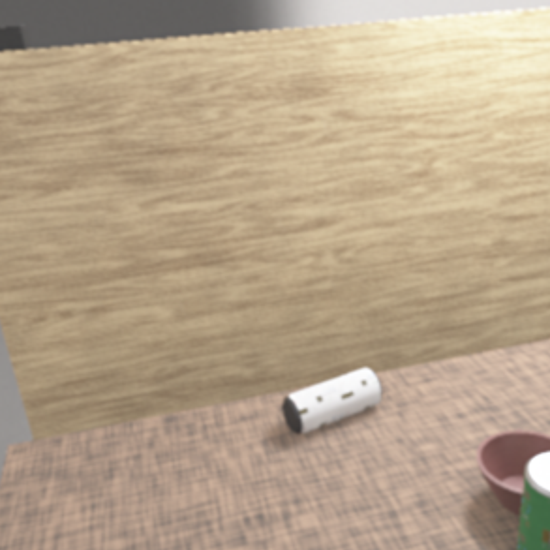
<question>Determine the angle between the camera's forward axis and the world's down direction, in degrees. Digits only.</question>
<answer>68</answer>
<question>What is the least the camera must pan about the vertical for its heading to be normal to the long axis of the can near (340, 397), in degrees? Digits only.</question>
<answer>27</answer>
